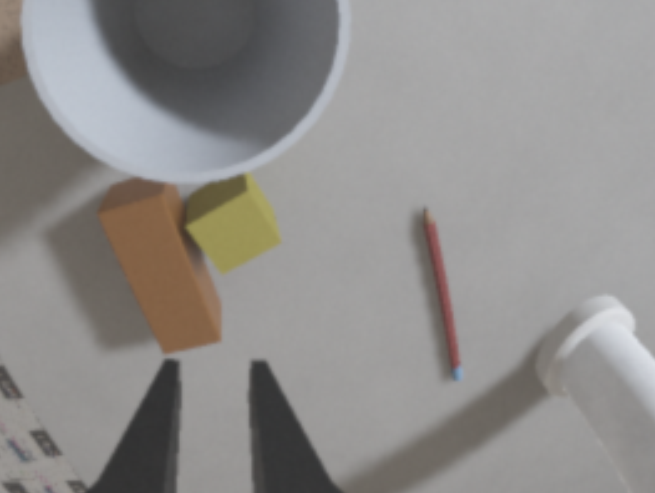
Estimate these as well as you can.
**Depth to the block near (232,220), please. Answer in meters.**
approx. 0.220 meters

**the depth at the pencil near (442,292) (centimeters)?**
approx. 30.7 centimeters

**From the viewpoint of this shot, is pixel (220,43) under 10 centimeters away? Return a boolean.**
false

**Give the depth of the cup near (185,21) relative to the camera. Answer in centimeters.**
approx. 20.3 centimeters

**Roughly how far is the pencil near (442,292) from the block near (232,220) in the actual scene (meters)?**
approx. 0.149 meters

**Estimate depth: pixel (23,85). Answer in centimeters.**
approx. 20.1 centimeters

